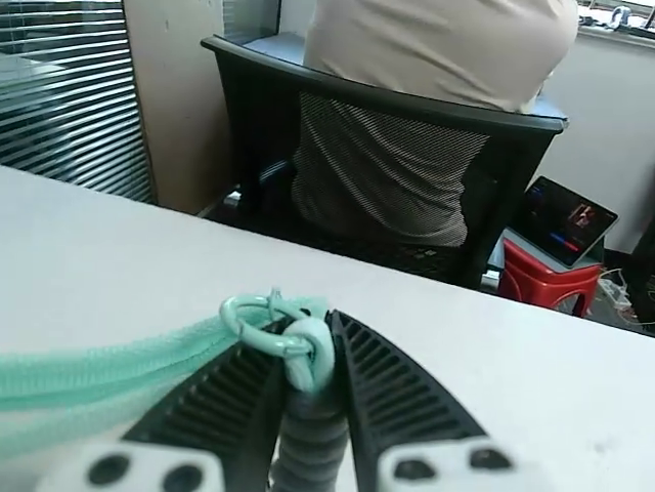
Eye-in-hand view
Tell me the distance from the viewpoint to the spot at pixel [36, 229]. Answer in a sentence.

It's 49.9 cm away.

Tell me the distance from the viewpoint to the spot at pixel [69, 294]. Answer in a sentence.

It's 42.8 cm away.

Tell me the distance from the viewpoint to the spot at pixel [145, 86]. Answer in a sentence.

It's 107.1 cm away.

